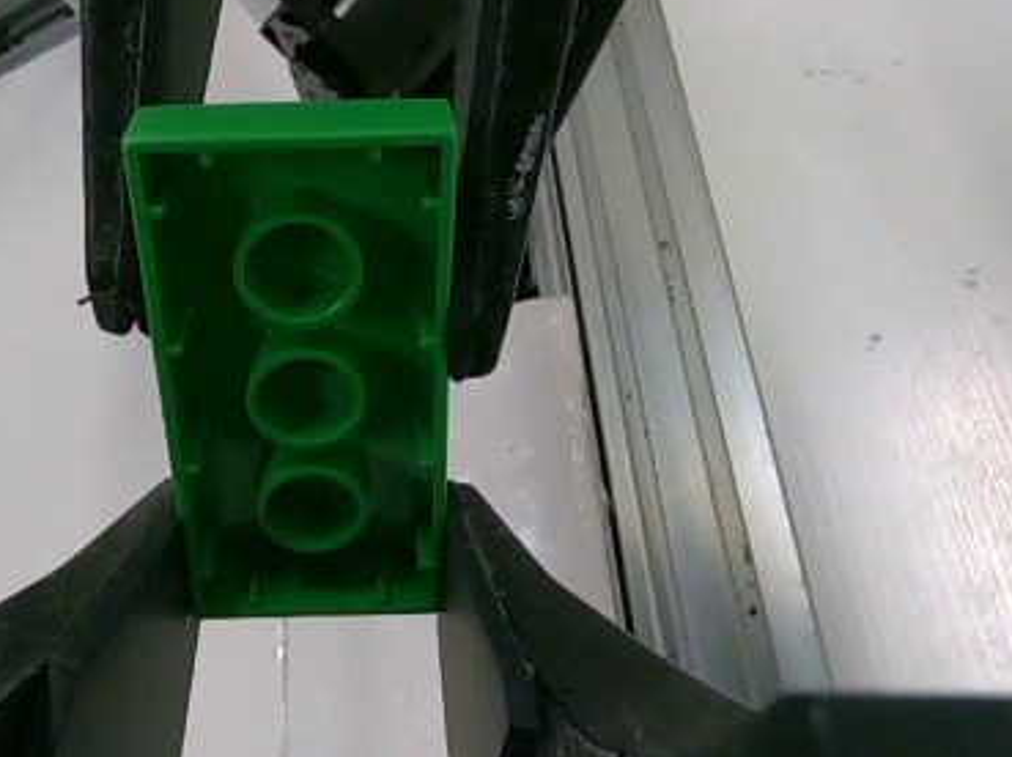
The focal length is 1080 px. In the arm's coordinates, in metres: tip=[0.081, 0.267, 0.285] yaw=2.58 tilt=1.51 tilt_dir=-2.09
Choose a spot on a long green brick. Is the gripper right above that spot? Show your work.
Long green brick: at (292, 220)
Where the gripper would land: (319, 503)
Gap right in the picture ≈ 0.026 m (as if seen from straight overhead; perspective puts the point's pixel left of the landing spot)
Gap up in the picture ≈ 0.001 m
Picture right, in the arm's axes = (cos(yaw), sin(yaw)) = (cos(2.58), sin(2.58)) = (-0.846, 0.533)
Picture up, in the arm's axes = (-sin(yaw), cos(yaw)) = (-0.533, -0.846)
Move = gap right × picture right + gap up × picture up = 0.026 × (-0.846, 0.533) + 0.001 × (-0.533, -0.846) = (-0.023, 0.013) m
New position = tip + move = (0.081, 0.267) + (-0.023, 0.013) = (0.058, 0.280) m
Distance to move = √((-0.023)² + 0.013²) = 0.026 m
Lined up (within 0.02 m)? 0.026 ≥ 0.02, so no
